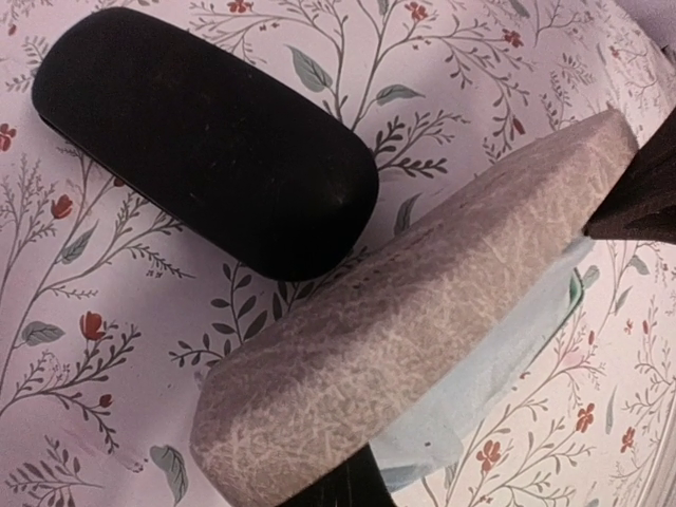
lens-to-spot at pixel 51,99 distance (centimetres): 10.3
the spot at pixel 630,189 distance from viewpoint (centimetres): 9.2
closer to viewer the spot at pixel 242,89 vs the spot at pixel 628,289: spot at pixel 242,89
